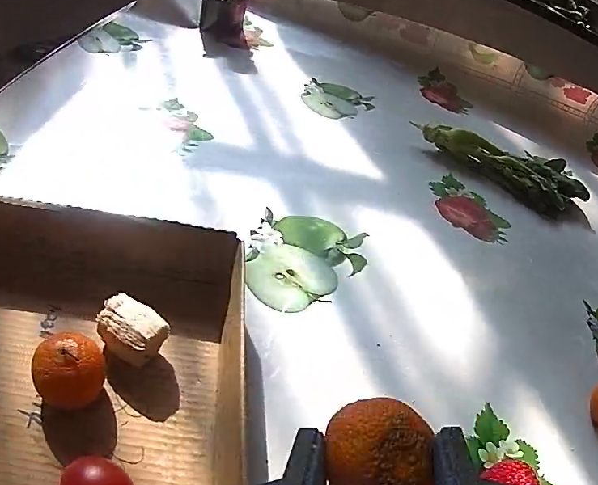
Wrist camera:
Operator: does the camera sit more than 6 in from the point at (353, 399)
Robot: yes
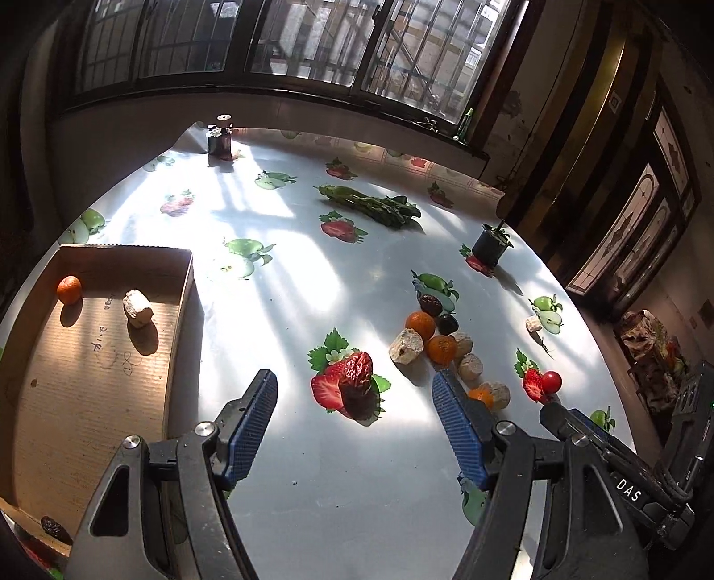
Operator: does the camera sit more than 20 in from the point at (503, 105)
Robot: yes
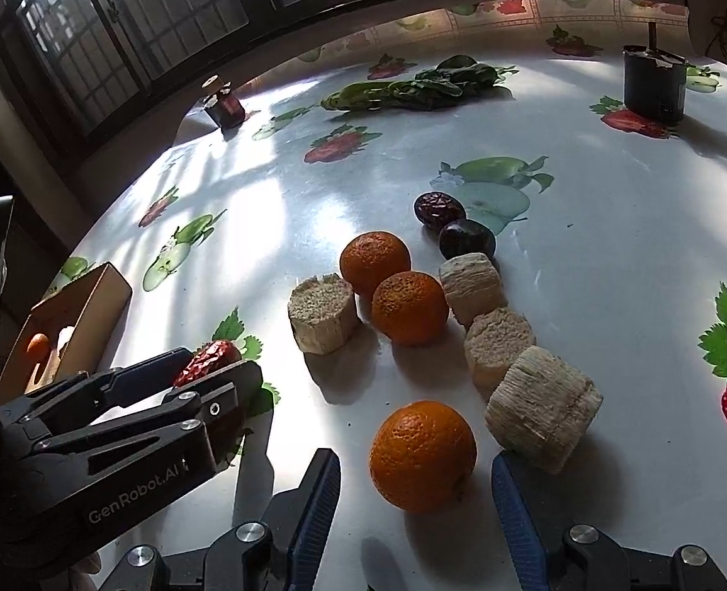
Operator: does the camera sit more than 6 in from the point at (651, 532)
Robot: no
